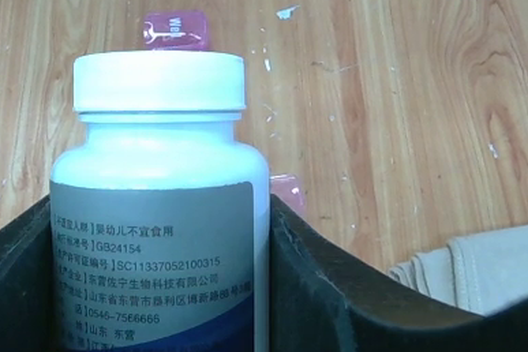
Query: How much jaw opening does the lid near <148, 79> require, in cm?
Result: 1.2cm
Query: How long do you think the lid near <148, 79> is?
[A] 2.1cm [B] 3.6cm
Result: B
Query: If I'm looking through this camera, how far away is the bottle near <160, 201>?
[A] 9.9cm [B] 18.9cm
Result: A
